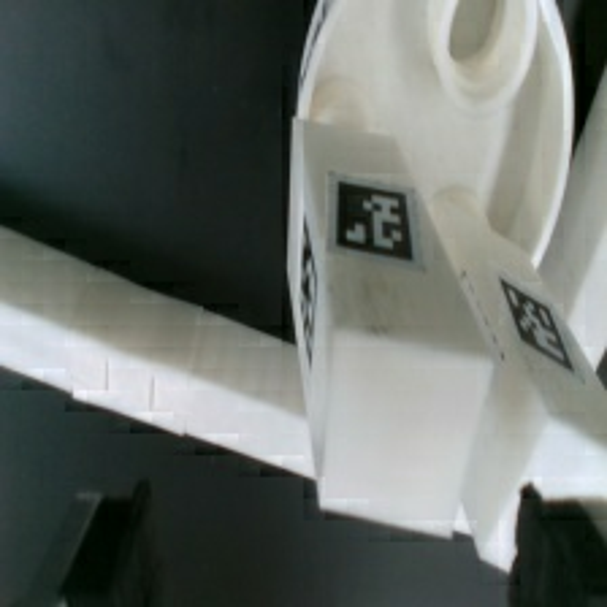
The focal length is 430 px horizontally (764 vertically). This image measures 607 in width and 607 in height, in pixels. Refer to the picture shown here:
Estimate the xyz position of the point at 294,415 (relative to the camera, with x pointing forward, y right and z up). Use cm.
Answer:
(20.3, -0.7, -3.1)

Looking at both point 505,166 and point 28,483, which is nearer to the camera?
point 505,166

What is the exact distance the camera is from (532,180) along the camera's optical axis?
0.606 ft

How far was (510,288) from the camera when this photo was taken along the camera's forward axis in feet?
0.493

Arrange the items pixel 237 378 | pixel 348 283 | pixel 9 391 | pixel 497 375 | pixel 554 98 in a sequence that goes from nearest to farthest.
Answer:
pixel 348 283
pixel 497 375
pixel 554 98
pixel 237 378
pixel 9 391

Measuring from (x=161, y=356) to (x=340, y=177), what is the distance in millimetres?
107

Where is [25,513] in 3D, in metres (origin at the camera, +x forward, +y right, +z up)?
(0.269, -0.177, -0.076)

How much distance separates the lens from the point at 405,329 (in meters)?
0.100

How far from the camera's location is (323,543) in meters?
0.276

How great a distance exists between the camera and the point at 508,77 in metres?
0.157

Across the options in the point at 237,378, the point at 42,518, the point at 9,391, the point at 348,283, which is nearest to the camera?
the point at 348,283

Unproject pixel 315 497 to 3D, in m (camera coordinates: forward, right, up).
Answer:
(0.262, 0.005, -0.069)

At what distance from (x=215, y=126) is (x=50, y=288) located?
0.288 ft

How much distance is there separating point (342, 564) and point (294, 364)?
4.14 inches

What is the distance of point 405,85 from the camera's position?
0.179 metres

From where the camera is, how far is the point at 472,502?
0.137 meters

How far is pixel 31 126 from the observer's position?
192 mm

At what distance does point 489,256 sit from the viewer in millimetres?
156

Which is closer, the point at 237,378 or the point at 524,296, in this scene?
the point at 524,296

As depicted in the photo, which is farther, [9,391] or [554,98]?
[9,391]

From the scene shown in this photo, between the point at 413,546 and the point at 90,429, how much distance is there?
0.200 metres

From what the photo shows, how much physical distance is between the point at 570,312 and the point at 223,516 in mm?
199

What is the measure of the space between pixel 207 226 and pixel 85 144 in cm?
5.7
